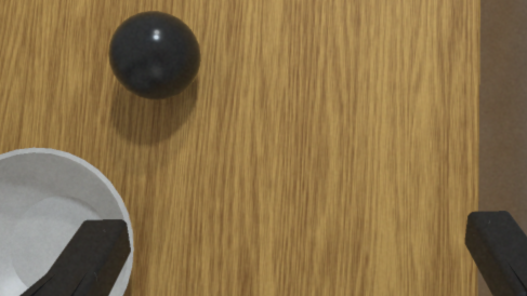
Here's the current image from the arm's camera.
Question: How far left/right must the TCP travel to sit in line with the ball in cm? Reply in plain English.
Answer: 8.4 centimeters left to line up with the ball.

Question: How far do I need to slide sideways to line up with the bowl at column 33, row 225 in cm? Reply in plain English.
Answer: My estimate is 17.8 centimeters left.

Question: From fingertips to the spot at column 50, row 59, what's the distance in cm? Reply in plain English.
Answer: Close to 31.5 centimeters.

